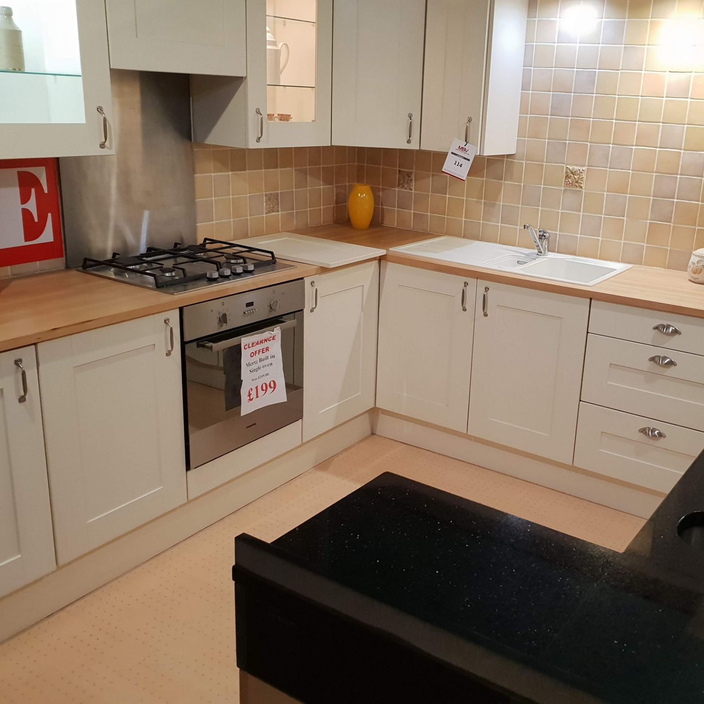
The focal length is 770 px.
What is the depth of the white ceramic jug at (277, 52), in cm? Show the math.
Edges: (268, 26), (268, 84)
Real size ≈ 22.4 cm
Size in pixels = 84 − 26 = 58 px
Depth = focal length × real size ÷ size in pixels = 770 × 22.4 ÷ 58 = 297.4 cm
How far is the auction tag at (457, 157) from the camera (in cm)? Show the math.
Edges: (466, 142), (453, 176)
Real size ≈ 16.3 cm
Size in pixels = √((466 − 453)² + (176 − 142)²) = 36 px
Depth = focal length × real size ÷ size in pixels = 770 × 16.3 ÷ 36 = 348.6 cm
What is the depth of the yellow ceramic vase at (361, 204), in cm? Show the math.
Edges: (361, 183), (361, 230)
Real size ≈ 23.2 cm
Size in pixels = 230 − 183 = 47 px
Depth = focal length × real size ÷ size in pixels = 770 × 23.2 ÷ 47 = 380.1 cm
